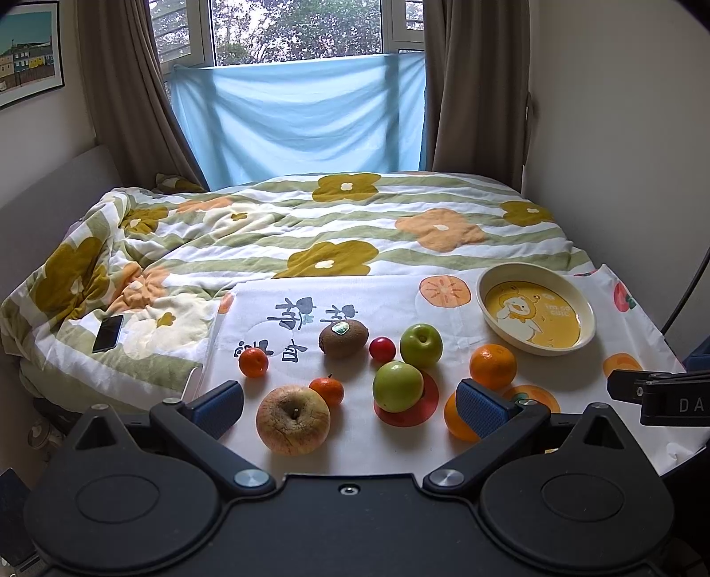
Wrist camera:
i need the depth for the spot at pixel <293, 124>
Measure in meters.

1.464 m

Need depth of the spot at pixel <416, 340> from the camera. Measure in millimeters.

369 mm

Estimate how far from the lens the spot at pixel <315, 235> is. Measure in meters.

1.021 m

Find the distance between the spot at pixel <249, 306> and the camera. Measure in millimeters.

494 mm

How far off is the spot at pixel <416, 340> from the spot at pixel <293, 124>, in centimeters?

149.5 cm

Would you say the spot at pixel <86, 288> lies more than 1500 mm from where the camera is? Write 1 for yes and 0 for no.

0

